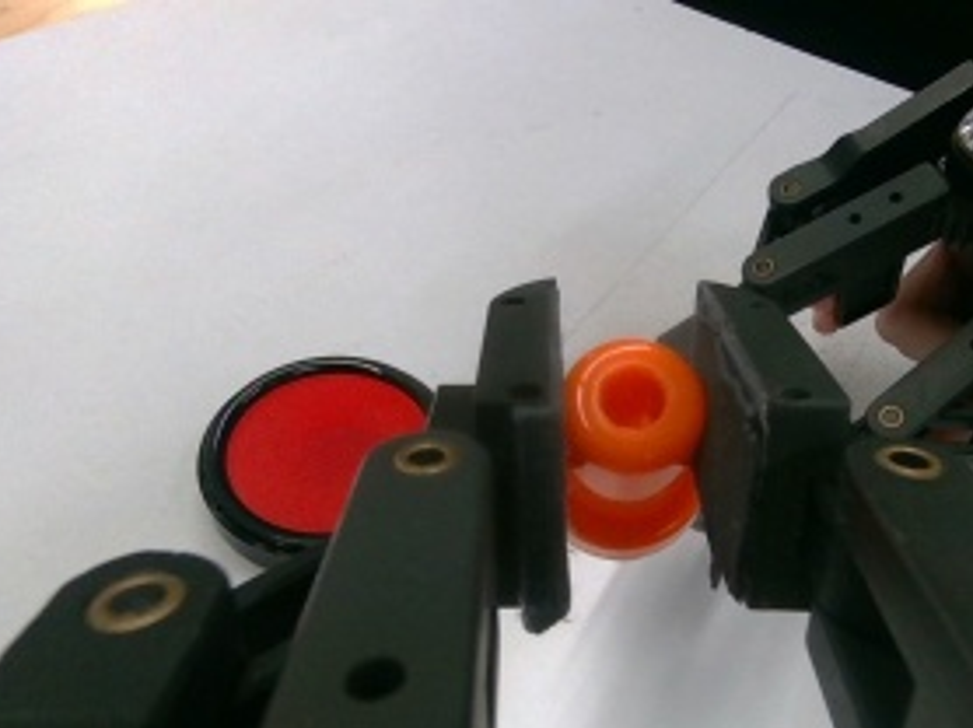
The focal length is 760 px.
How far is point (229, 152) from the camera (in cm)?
30.6
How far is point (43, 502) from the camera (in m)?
0.20
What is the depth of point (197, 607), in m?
0.06
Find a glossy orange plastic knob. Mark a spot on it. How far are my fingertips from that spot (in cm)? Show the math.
Where the fingertips would meet: pixel (607, 387), depth ~ 10.8 cm
Glossy orange plastic knob: pixel (631, 386), depth ~ 10.2 cm
Ahead = object depth - fingertip depth = 10.2 - 10.8 = -0.6 cm
Right of the fingertips ~ 0.3 cm
Down from the fingertips ~ 0.0 cm
Total distance = sqrt(ahead**2 + right**2 + down**2) = sqrt((-0.6)**2 + 0.3**2 + 0.0**2) = 0.7 cm
